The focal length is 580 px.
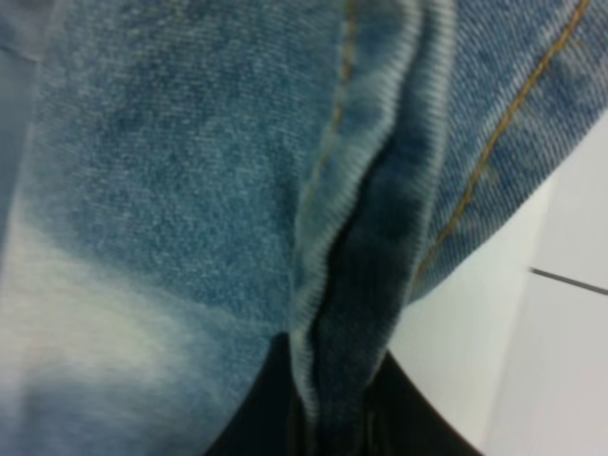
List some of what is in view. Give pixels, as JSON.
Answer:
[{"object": "denim", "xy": [191, 190]}, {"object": "folded hem", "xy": [356, 286]}]

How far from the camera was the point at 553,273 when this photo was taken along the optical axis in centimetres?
46.0

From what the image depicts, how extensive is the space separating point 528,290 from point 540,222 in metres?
0.054

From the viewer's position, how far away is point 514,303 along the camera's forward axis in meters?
0.459

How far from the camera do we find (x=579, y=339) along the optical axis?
500 millimetres

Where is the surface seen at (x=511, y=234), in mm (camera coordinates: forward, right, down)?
(446, 157, 3)

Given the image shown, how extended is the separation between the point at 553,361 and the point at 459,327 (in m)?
0.114

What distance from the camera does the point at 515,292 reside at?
45.8 cm

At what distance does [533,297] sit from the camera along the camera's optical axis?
18.39 inches

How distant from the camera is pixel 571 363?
50.1 centimetres

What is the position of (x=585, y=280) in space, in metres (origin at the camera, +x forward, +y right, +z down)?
(0.459, 0.219, 0.040)

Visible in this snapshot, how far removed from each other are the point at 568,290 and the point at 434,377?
0.145m

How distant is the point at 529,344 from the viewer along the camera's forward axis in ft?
1.554

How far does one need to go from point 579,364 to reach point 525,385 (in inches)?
2.52

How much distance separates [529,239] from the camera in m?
0.456
